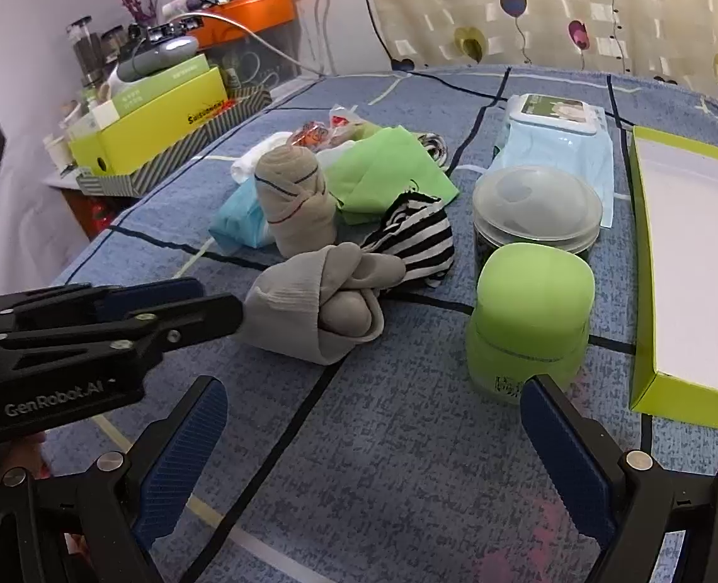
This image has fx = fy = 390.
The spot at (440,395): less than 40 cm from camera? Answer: yes
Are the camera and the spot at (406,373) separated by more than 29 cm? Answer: no
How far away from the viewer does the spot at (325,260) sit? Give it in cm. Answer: 19.4 cm
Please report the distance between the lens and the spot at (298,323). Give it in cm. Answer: 18.4 cm
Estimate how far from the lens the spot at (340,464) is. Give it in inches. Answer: 6.3 in
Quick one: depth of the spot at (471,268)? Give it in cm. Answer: 23.1 cm
